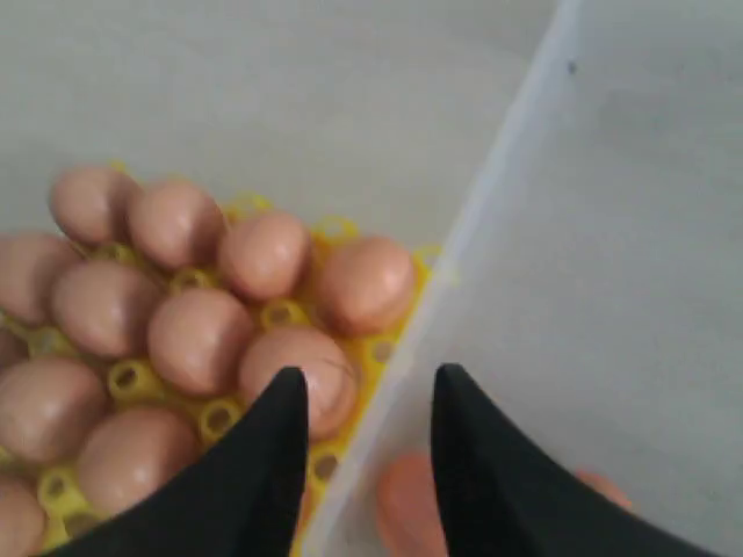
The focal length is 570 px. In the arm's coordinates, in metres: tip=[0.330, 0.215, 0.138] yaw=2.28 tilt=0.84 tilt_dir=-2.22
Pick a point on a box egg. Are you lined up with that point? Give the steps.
Box egg: at (406, 511)
Spot straight below the gripper: (424, 464)
Gap right in the image ≈ -0.007 m
Gap up in the image ≈ -0.015 m
Image right, in the arm's axes = (cos(yaw), sin(yaw)) = (cos(2.28), sin(2.28)) = (-0.651, 0.759)
Image up, in the arm's axes = (-sin(yaw), cos(yaw)) = (-0.759, -0.651)
Move = gap right × image right + gap up × image up = -0.007 × (-0.651, 0.759) + (-0.015) × (-0.759, -0.651) = (0.016, 0.004) m
Goal = tip + move = (0.330, 0.215) + (0.016, 0.004) = (0.346, 0.219) m
Distance to move = √(0.016² + 0.004²) = 0.016 m
Lined up (within 0.02 m)? 0.016 < 0.02, so yes
